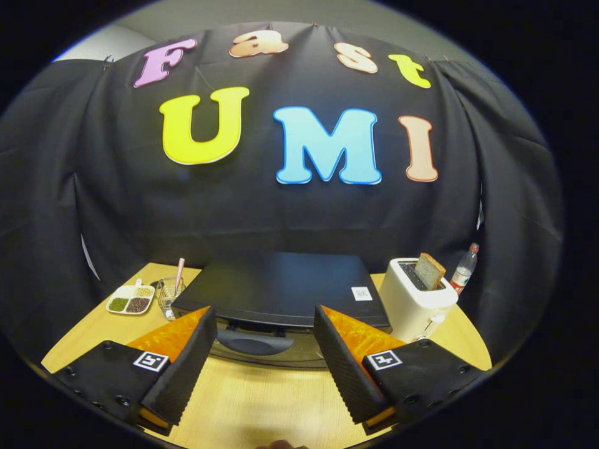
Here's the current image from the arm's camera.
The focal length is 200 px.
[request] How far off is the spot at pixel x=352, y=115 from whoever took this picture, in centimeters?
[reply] Maybe 60.2 cm.
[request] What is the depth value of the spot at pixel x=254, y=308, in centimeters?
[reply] Maybe 24.5 cm.
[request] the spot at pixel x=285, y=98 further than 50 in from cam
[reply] No.
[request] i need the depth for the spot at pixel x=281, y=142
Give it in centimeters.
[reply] The camera is 60.8 cm from the spot at pixel x=281, y=142.
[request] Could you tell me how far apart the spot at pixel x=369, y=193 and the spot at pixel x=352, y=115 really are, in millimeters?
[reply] About 329 mm apart.
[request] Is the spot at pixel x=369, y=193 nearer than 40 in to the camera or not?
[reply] Yes.
